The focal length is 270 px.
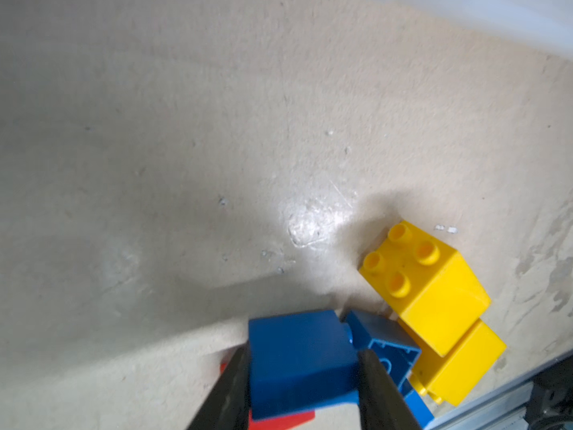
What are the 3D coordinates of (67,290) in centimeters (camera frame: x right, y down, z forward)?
(-7.2, 2.3, 9.5)

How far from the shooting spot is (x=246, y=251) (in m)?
0.108

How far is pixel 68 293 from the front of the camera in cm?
9.6

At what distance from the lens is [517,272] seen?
0.162 meters

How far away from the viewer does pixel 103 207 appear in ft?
0.295

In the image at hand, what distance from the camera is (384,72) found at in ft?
0.323

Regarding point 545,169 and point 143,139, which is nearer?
point 143,139

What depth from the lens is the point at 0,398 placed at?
3.99 inches

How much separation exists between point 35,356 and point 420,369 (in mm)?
152

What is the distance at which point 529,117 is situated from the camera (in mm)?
125

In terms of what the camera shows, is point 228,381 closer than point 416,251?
Yes

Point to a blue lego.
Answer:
(298,362)

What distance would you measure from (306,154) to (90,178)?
6.9 centimetres

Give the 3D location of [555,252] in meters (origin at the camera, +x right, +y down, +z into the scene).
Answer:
(0.181, 0.024, 0.168)

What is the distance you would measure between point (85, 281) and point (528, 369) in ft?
1.001

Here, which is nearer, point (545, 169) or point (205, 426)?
point (205, 426)

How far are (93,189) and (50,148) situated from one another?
0.014m

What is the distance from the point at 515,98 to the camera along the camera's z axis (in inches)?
4.67
